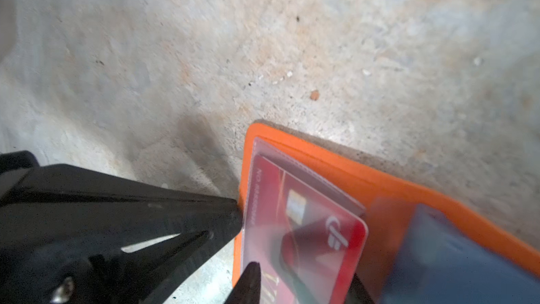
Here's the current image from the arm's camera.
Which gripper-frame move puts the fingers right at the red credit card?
Right 5 millimeters, then up 20 millimeters, then forward 1 millimeter
